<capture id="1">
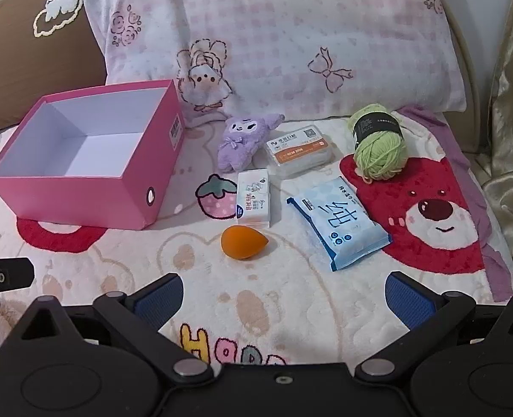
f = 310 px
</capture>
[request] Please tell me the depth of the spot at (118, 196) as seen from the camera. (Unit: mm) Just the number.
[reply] 367
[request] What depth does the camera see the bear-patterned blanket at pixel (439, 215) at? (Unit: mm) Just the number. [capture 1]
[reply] 373
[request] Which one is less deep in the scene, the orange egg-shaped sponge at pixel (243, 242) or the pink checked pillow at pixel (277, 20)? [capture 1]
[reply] orange egg-shaped sponge
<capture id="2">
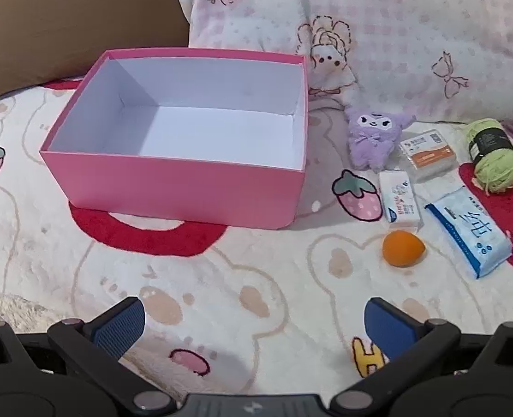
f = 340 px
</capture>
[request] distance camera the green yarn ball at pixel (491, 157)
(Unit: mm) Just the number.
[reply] 406
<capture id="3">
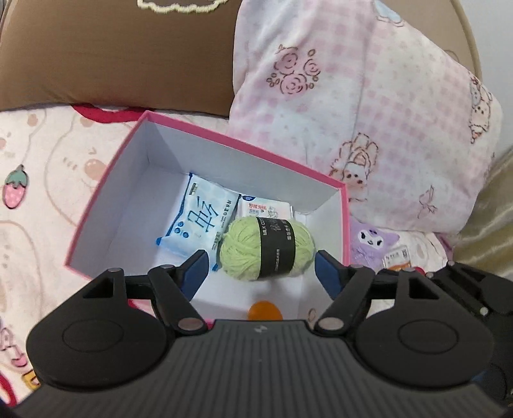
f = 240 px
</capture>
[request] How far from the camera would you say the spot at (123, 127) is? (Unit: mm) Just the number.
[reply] 351
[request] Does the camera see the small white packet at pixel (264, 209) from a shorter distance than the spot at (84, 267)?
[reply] No
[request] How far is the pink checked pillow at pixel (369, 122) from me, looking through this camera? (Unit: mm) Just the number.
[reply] 340
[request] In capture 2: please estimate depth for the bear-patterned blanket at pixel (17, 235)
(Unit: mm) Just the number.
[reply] 373
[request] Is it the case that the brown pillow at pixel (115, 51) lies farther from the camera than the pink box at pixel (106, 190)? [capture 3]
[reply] Yes
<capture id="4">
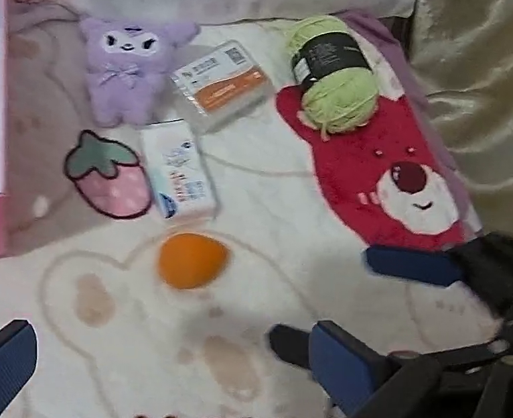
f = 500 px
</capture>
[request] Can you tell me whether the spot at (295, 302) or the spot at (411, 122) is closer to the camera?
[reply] spot at (295, 302)
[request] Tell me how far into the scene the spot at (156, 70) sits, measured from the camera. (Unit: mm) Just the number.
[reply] 394
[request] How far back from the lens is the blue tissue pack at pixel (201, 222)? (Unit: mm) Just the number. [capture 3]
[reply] 307
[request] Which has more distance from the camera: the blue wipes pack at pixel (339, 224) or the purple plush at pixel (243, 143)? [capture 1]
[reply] purple plush
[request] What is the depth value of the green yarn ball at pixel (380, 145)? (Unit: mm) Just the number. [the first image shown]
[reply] 387
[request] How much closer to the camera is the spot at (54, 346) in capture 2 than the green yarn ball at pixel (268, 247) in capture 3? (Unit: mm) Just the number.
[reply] 200
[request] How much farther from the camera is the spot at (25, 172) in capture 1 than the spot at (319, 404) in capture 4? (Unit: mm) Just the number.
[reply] 101
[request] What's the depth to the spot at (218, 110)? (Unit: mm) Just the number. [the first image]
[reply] 531
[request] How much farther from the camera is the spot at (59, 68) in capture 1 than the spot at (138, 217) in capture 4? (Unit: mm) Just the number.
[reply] 190
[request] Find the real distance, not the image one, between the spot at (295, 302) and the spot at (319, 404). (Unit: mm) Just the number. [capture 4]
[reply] 83
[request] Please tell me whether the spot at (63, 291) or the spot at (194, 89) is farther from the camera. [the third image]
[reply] spot at (194, 89)
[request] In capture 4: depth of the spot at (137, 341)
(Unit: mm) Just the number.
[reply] 329
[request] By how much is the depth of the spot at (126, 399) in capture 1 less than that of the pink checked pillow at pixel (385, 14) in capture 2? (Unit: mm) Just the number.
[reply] 391
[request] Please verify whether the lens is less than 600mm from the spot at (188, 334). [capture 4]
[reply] Yes
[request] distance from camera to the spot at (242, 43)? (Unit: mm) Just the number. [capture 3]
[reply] 287
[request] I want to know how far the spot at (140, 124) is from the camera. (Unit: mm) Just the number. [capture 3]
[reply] 252
